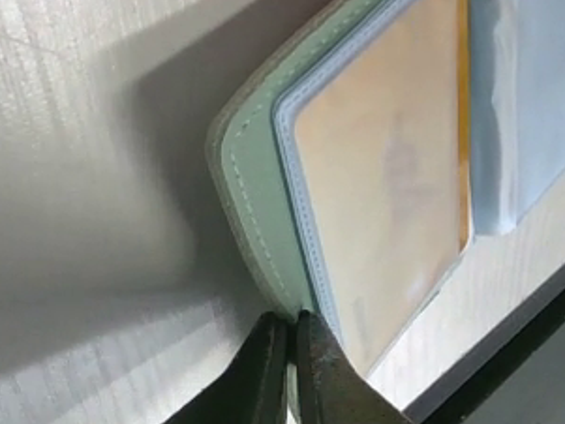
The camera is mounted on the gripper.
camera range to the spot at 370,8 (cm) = 12.4
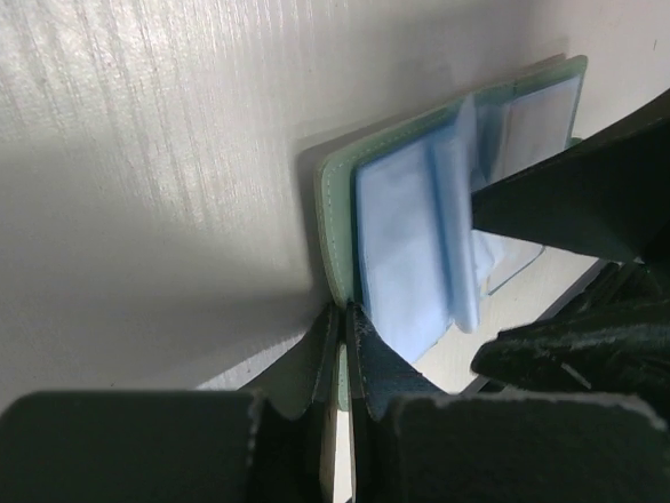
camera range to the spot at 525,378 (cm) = 11.6
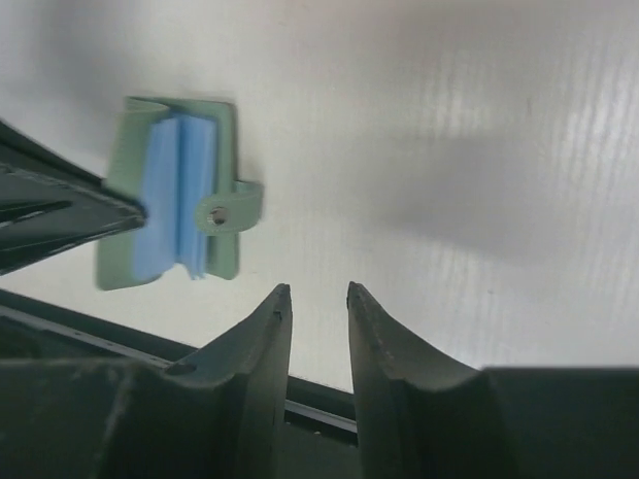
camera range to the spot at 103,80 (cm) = 25.0
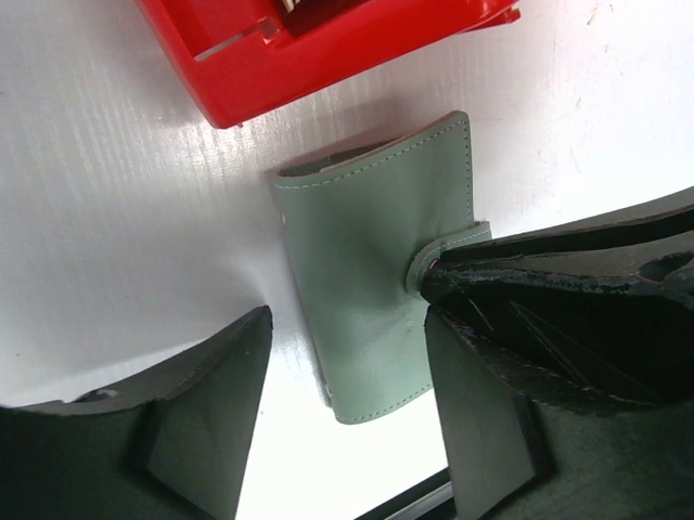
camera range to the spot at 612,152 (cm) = 18.1
